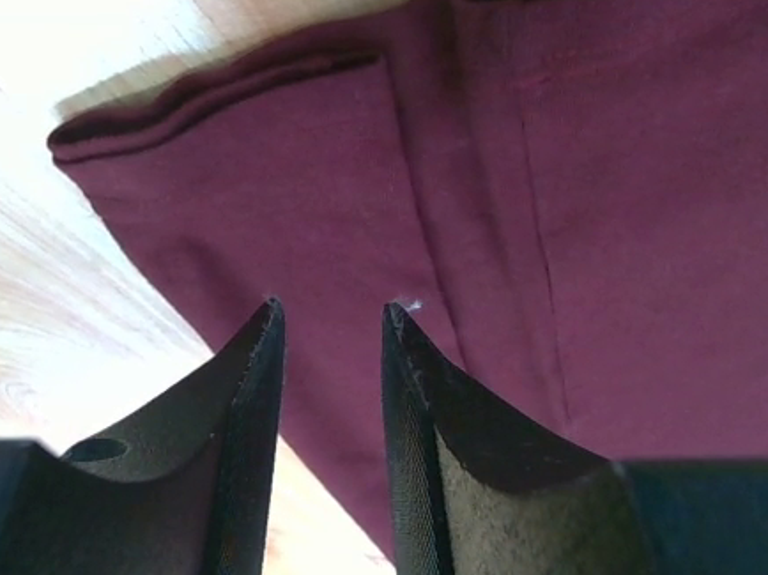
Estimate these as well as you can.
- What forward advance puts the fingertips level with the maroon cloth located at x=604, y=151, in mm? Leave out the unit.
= 40
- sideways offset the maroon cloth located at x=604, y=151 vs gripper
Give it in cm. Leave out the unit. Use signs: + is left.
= -6.5
